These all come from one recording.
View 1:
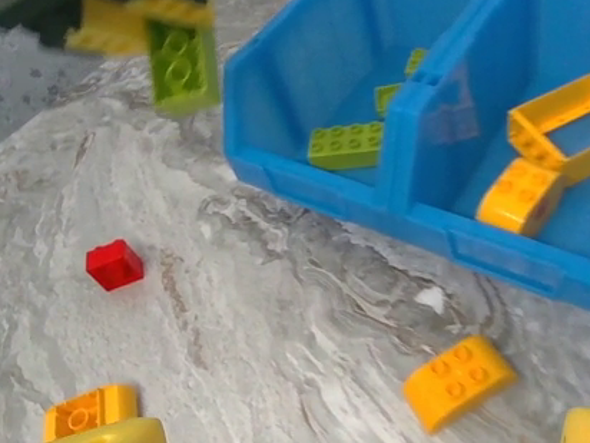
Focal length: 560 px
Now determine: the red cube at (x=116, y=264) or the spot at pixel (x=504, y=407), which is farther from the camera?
red cube at (x=116, y=264)
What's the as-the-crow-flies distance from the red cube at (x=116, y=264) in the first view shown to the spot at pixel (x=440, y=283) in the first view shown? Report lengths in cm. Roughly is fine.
25
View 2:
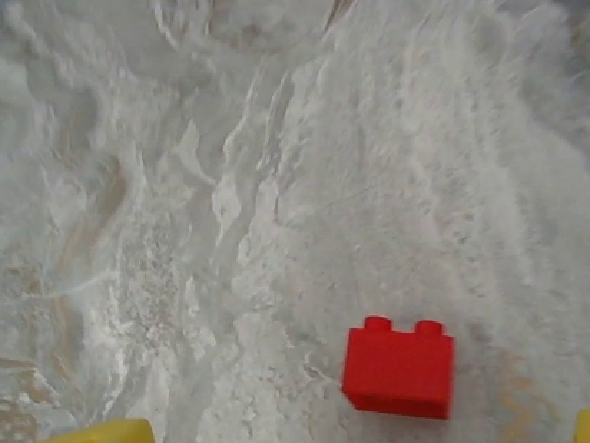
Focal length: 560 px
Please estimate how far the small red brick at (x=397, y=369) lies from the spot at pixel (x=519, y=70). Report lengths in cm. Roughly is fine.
15
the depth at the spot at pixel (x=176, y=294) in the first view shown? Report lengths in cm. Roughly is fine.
44
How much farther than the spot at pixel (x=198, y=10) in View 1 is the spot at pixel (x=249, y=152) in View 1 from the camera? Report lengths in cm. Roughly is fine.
16
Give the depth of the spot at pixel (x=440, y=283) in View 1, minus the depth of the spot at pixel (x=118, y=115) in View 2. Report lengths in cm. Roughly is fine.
10
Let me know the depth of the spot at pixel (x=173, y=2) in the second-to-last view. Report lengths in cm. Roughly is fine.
26
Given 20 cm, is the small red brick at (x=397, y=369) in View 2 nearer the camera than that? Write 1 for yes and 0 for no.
1
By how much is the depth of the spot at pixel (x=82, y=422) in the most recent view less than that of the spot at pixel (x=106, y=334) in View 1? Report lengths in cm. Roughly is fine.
23
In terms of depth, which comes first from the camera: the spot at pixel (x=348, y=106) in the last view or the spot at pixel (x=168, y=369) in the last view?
spot at pixel (x=168, y=369) in the last view
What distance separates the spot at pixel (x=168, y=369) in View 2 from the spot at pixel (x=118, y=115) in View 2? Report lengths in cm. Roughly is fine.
13
